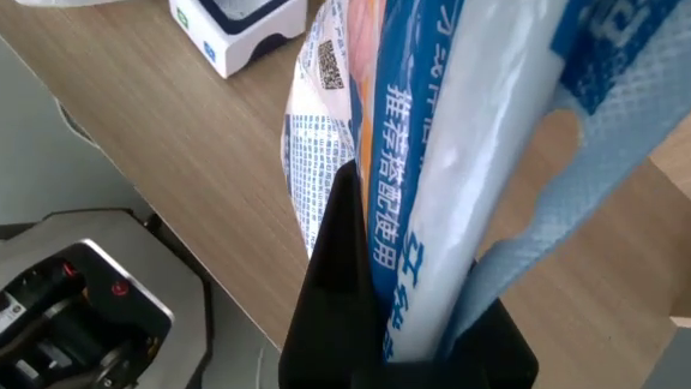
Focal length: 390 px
The 3D distance between the point at column 172, row 215 and the scanner @ column 236, row 19 comes to 19.1 centimeters.
Between the point at column 157, row 147 and the point at column 61, row 162, the distance is 80.3 centimeters.
From where the picture was taken, the scanner @ column 236, row 19 is about 36.3 centimeters away.
From the camera's viewpoint, the farther of the point at column 139, row 333 and the point at column 238, row 78 is the point at column 139, row 333.
The camera sees the point at column 563, row 300 at a depth of 42.5 centimeters.
In the comparison between the point at column 61, row 162 and the point at column 157, row 147, the closer to the camera is the point at column 157, row 147.
Behind the point at column 172, row 215, at a greater camera distance, sits the point at column 670, row 179, by 8.3 centimeters.
The segment joining the point at column 670, row 179 and the point at column 238, row 78 has a length of 49.1 centimeters.
